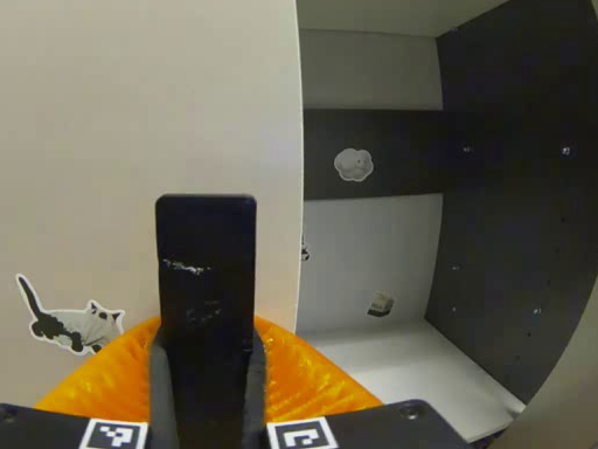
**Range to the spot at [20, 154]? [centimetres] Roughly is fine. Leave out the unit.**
12

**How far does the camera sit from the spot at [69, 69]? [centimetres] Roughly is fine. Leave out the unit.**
12

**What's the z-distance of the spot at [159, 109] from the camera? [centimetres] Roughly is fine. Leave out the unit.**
13

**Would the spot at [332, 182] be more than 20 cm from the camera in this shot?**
Yep

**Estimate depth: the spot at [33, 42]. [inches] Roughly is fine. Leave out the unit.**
4

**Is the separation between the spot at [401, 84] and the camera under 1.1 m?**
Yep

